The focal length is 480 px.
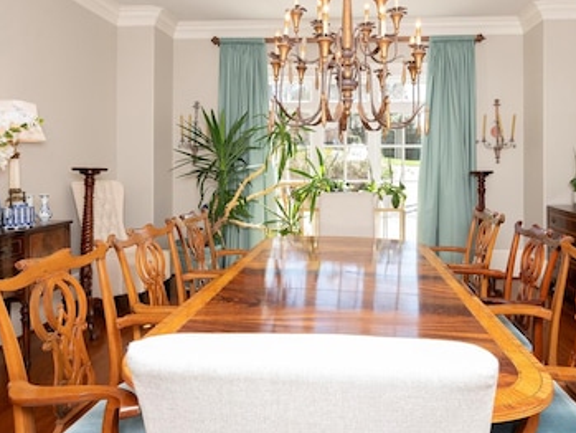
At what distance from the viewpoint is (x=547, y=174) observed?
4.25 meters

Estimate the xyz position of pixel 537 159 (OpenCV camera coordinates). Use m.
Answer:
(2.41, -0.55, 4.38)

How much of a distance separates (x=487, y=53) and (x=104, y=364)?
171 inches

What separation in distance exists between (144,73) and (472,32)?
3.32 m

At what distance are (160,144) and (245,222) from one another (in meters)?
1.15

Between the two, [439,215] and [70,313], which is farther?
[439,215]

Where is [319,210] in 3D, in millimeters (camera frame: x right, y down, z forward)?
(243, -51, 3493)

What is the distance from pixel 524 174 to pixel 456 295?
3505mm

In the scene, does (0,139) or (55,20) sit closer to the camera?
(0,139)

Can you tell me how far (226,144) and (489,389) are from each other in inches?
167

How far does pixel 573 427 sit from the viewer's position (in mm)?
1339

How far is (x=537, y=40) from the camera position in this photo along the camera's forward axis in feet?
14.0

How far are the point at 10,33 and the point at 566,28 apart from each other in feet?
15.0

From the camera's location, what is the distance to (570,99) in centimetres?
416

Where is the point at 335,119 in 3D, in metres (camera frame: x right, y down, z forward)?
(0.23, -0.45, 2.19)

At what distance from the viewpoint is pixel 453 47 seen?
4.62 metres

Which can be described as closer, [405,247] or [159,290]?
[159,290]

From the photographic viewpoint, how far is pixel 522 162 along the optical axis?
15.4 ft

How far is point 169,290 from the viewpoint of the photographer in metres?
4.82

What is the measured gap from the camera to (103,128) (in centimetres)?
455

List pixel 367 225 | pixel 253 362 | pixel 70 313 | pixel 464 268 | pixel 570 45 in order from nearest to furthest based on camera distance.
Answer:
1. pixel 253 362
2. pixel 70 313
3. pixel 464 268
4. pixel 367 225
5. pixel 570 45

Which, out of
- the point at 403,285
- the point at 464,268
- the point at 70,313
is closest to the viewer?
the point at 70,313

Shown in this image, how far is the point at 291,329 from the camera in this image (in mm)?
1419
